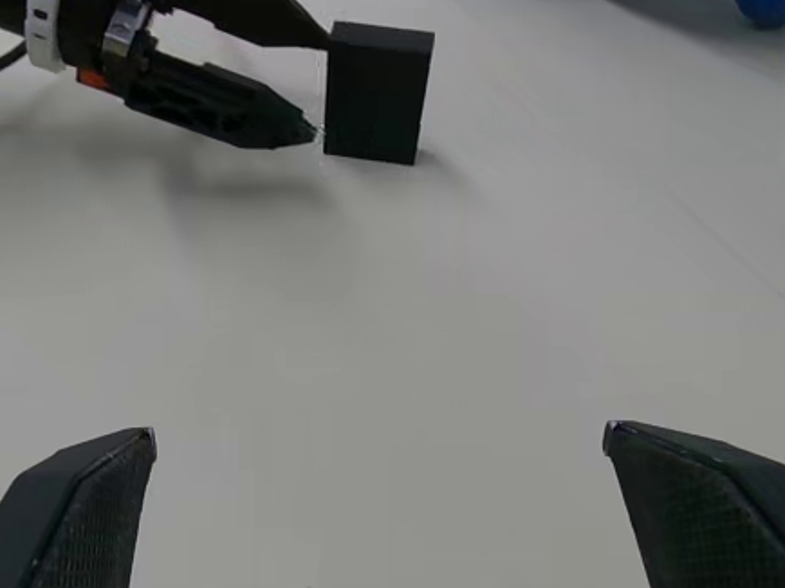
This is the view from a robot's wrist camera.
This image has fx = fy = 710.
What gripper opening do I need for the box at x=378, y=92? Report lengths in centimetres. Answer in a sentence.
Width-wise, the box at x=378, y=92 comes in at 4.2 centimetres.
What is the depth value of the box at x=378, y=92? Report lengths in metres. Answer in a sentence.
The camera is separated from the box at x=378, y=92 by 0.312 metres.
